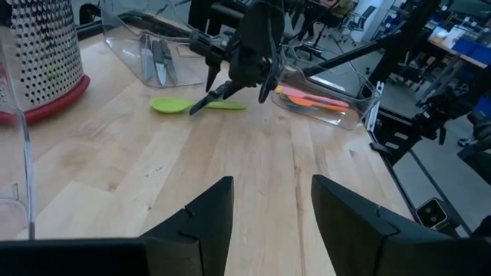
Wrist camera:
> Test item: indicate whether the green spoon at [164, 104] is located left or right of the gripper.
left
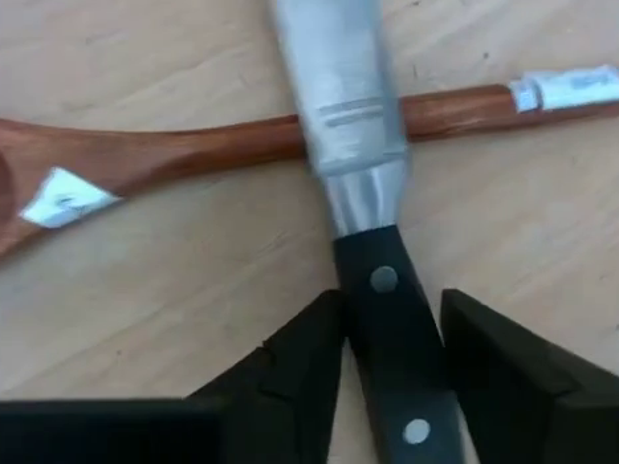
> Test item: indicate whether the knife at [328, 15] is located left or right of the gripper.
left
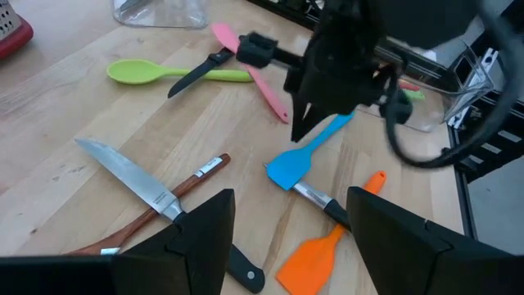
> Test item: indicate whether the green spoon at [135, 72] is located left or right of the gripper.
left
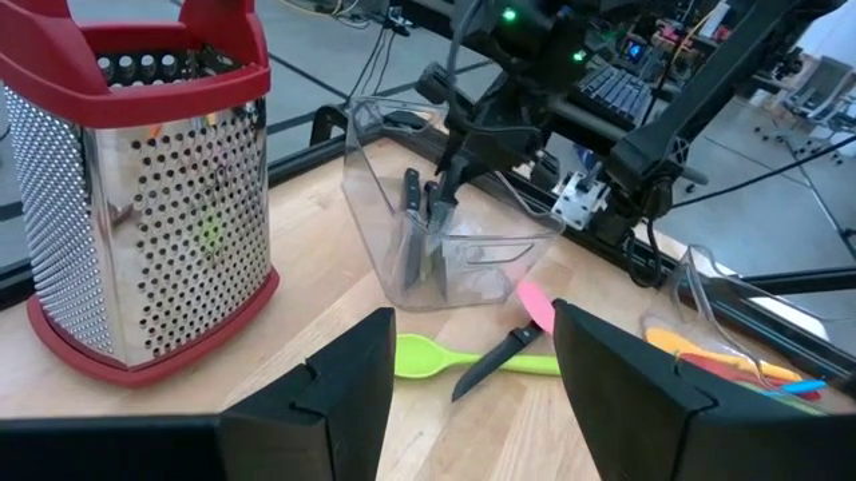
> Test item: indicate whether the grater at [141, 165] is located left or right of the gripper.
left
